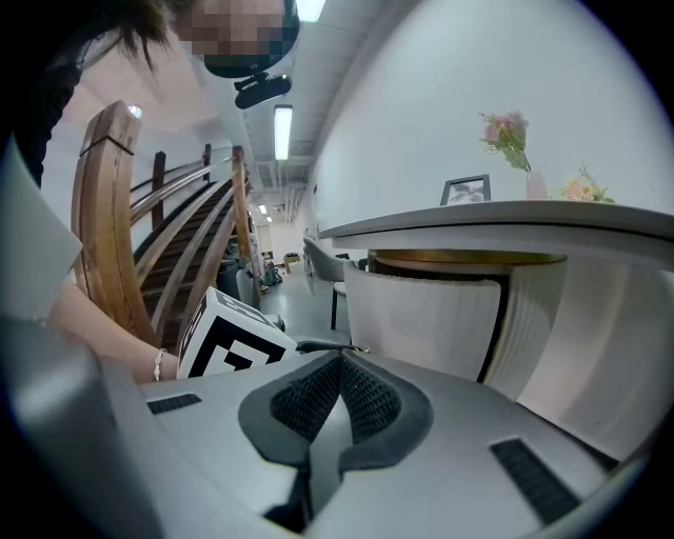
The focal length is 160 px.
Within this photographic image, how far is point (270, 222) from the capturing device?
13.030ft

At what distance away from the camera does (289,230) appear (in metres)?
4.151

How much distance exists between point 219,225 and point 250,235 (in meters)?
0.705

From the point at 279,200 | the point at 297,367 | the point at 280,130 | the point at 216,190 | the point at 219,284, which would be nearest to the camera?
the point at 297,367

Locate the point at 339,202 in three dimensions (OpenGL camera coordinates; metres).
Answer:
(-0.016, 0.819, -1.865)

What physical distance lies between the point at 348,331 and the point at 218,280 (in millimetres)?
1345

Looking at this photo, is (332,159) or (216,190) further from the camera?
(332,159)

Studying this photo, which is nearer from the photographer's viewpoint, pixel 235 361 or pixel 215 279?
pixel 235 361

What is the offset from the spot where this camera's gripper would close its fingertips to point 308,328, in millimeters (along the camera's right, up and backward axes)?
(-310, -523, -1362)

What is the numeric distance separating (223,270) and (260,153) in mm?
2466

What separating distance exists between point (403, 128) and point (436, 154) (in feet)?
1.033

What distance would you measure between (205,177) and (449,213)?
5.373 m

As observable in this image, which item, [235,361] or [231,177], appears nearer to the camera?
[235,361]

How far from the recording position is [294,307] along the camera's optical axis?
2.000 m

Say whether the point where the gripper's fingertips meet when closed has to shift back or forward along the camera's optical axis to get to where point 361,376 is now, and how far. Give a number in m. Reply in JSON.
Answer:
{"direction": "back", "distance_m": 0.023}

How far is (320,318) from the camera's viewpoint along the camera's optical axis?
1658 millimetres

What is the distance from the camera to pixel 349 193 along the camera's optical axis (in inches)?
62.46

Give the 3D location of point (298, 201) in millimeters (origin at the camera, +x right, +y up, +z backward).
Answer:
(-1130, 1814, -3988)

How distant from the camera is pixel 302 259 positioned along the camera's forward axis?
4218mm

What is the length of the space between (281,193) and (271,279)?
232.2 cm

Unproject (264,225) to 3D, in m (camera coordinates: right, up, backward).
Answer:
(-2.025, 1.164, -3.930)

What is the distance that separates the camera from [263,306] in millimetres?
2120

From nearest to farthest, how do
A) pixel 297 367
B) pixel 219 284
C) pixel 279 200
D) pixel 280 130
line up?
pixel 297 367, pixel 219 284, pixel 280 130, pixel 279 200

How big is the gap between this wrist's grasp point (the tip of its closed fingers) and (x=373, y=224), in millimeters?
96

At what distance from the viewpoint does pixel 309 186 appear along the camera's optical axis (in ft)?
10.867

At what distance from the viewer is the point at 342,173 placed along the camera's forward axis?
5.316 feet

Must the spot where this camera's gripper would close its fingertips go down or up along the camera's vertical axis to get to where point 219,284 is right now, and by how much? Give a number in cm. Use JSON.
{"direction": "down", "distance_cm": 9.9}
